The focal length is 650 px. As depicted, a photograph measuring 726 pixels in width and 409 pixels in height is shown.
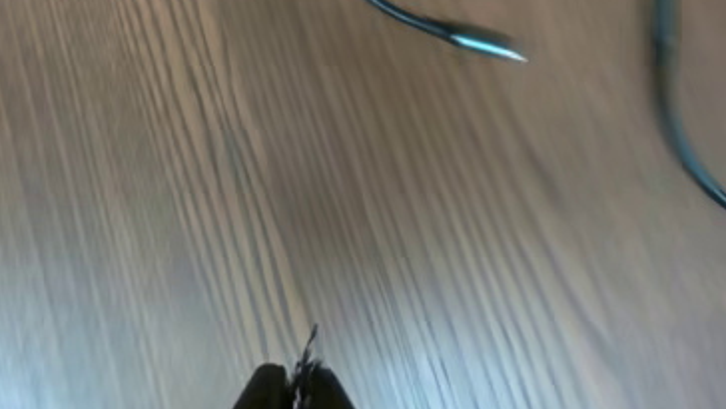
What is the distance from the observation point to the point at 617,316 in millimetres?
293

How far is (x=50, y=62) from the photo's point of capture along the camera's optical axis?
0.942 feet

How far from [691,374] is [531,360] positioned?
68mm

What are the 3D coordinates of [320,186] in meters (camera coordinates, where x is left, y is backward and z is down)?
(0.020, -0.290, -0.008)

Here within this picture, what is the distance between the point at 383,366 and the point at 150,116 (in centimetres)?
15.3

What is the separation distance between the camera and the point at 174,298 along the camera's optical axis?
28.7 cm

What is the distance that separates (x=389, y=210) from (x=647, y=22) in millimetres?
142

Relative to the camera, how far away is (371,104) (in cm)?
29.2

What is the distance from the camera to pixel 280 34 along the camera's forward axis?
0.291 m

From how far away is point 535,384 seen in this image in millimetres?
291

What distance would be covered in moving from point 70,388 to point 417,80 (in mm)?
208

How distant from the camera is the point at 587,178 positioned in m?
0.294

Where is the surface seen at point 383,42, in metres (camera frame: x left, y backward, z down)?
(-0.009, -0.293, -0.073)

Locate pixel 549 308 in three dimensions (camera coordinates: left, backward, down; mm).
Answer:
(-80, -292, 45)

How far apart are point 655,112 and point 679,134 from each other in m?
0.014

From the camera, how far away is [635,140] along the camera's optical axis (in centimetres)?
29.6

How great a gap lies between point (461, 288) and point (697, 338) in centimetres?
10.2

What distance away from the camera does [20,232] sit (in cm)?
28.5
